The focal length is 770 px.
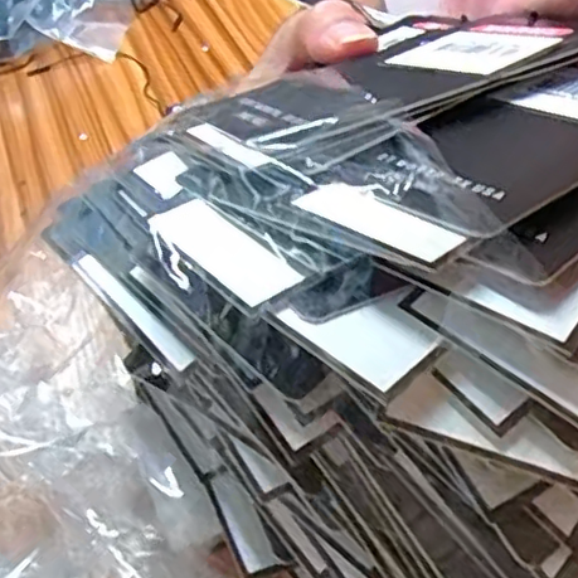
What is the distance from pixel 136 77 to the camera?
0.397 metres

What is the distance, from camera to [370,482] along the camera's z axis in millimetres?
163

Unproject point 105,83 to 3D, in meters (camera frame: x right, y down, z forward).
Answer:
(-0.100, -0.111, 0.396)

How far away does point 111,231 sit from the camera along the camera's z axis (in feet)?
0.568

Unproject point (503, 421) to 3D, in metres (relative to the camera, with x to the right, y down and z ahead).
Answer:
(0.037, 0.022, 0.142)

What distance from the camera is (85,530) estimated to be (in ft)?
0.631

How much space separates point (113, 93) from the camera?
388mm

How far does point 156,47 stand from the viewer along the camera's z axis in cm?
42.2

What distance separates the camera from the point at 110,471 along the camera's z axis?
0.652 feet

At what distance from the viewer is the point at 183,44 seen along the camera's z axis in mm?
422

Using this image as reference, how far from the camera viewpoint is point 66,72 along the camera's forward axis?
1.313 ft
